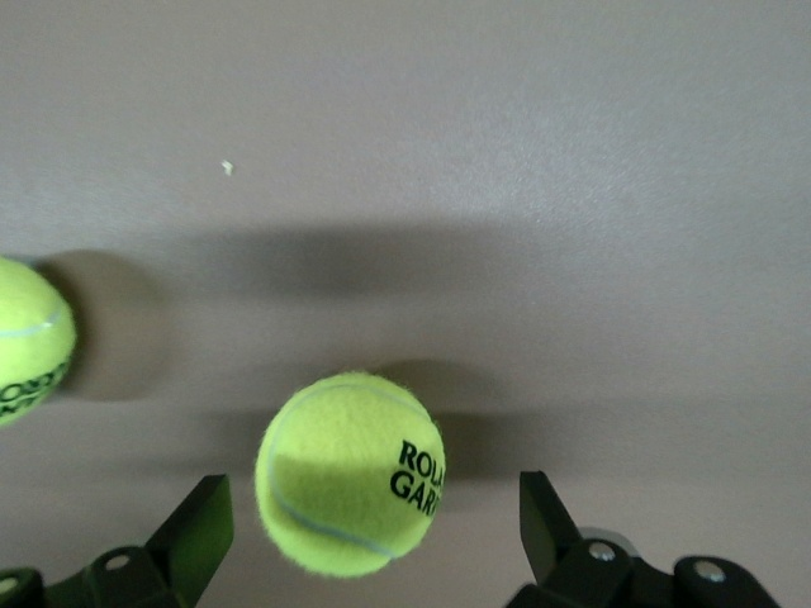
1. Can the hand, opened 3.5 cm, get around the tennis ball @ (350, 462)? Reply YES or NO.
NO
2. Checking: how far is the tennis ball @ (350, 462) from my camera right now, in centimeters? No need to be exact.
16 cm
